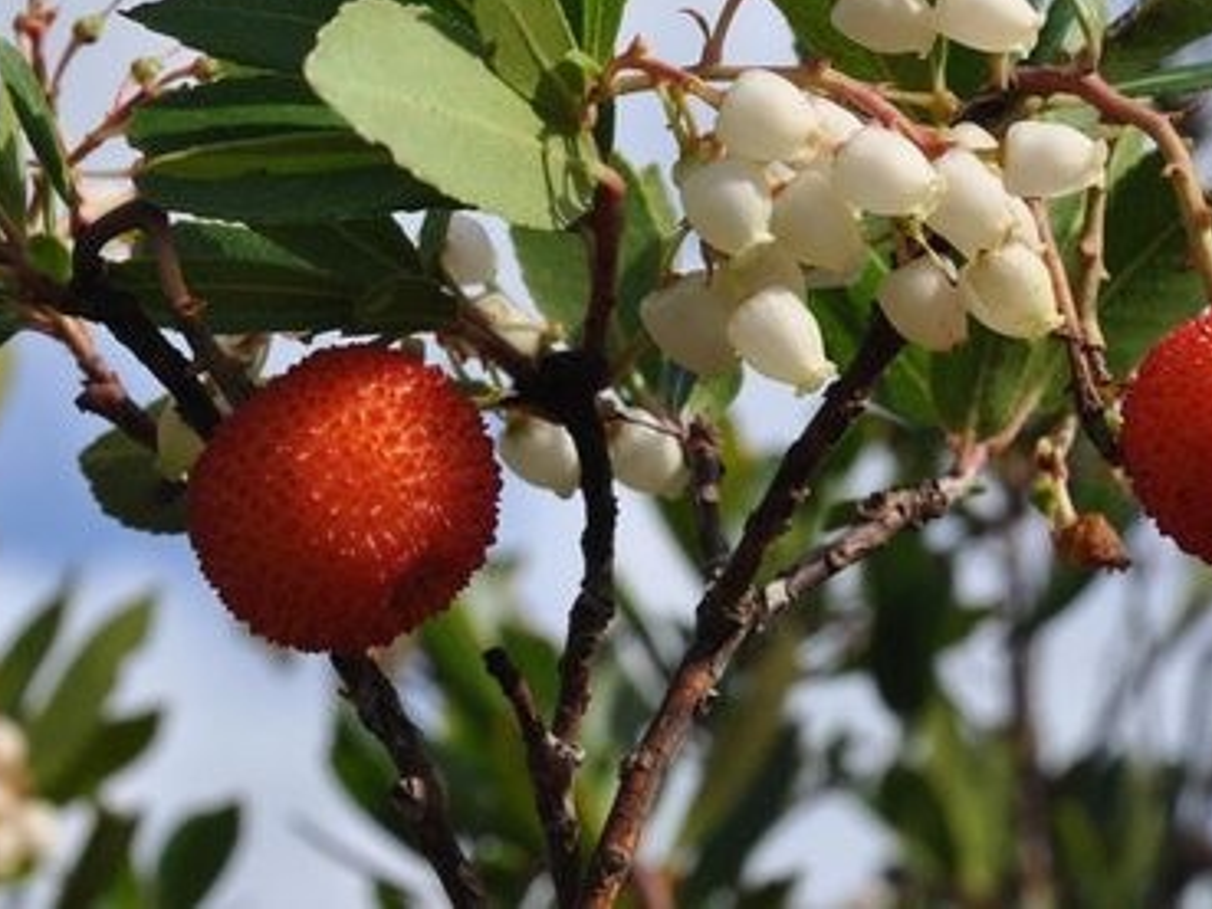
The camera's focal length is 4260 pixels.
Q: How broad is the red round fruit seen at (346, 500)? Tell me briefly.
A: That'd be about 2.3 centimeters.
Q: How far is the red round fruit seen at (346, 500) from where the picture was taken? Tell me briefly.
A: Roughly 30.2 centimeters.
